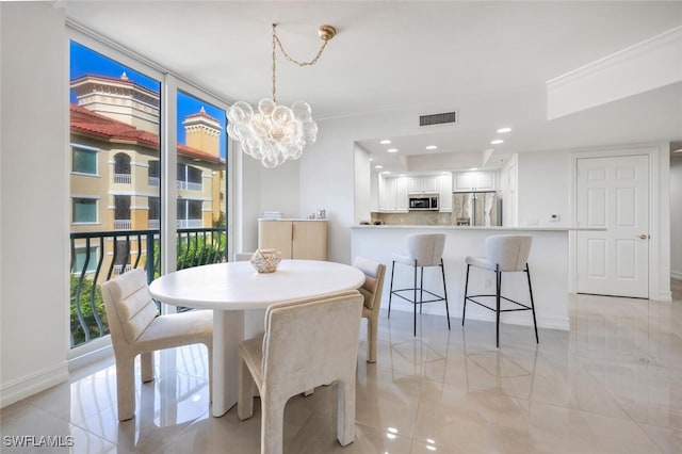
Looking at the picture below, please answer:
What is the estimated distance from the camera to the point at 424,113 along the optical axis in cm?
360

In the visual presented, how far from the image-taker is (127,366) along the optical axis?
60.4 inches

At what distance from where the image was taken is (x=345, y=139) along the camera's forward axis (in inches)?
158

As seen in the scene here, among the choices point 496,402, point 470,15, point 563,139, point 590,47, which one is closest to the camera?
point 496,402

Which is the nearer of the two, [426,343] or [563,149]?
[426,343]

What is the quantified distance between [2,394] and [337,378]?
2.01 m

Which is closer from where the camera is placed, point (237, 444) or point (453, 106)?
point (237, 444)

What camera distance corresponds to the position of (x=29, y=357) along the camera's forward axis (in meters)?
1.83

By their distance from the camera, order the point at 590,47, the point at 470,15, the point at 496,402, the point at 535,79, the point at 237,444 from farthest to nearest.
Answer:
the point at 535,79
the point at 590,47
the point at 470,15
the point at 496,402
the point at 237,444

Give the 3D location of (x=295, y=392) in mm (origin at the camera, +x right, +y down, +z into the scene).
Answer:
(-181, 661, 1163)

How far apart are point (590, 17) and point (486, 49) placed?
0.67m

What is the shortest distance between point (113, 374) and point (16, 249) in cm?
101

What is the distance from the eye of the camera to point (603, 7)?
78.3 inches

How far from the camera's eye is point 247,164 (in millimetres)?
3914

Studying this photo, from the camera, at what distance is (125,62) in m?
2.57

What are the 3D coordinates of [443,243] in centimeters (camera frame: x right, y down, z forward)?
(103, 16, 291)

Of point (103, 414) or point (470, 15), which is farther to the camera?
point (470, 15)

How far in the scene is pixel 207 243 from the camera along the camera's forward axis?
3.63 metres

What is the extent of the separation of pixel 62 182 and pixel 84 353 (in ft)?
4.47

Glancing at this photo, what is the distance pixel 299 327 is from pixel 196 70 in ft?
9.63

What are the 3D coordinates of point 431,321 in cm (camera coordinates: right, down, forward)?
(97, 102, 314)

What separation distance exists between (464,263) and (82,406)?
3.36 m

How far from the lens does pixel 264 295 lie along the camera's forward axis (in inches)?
52.5
